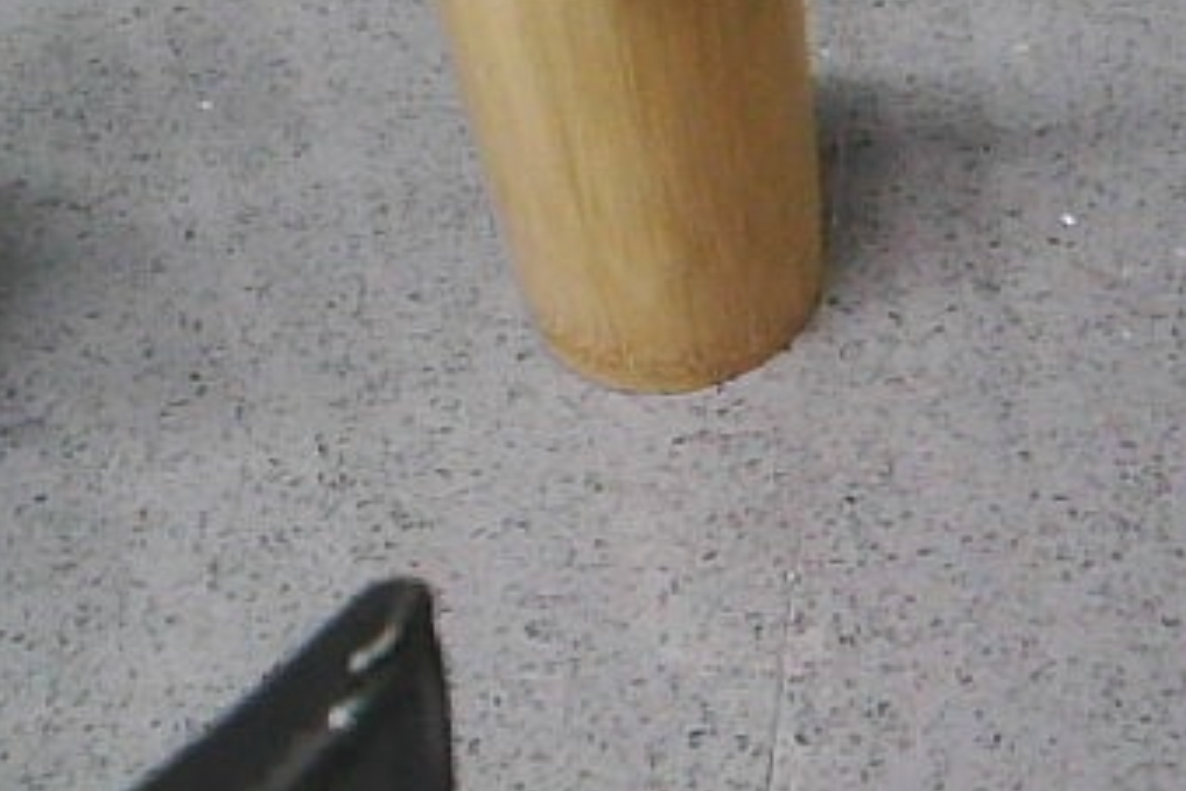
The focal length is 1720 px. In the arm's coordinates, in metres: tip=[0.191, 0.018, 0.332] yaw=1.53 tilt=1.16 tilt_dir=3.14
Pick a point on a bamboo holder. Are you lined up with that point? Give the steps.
Bamboo holder: pixel (631, 64)
Spot straight below the gripper: below the image
Gap right in the image ≈ -0.060 m
Gap up in the image ≈ 0.209 m
Image right, in the arm's axes = (cos(yaw), sin(yaw)) = (cos(1.53), sin(1.53)) = (0.041, 0.999)
Image up, in the arm's axes = (-sin(yaw), cos(yaw)) = (-0.999, 0.041)
Move = gap right × image right + gap up × image up = -0.060 × (0.041, 0.999) + 0.209 × (-0.999, 0.041) = (-0.211, -0.051) m
Target = tip + move = (0.191, 0.018) + (-0.211, -0.051) = (-0.020, -0.033) m
Distance to move = √((-0.211)² + (-0.051)²) = 0.217 m
Lined up (within 0.02 m)? 0.217 ≥ 0.02, so no
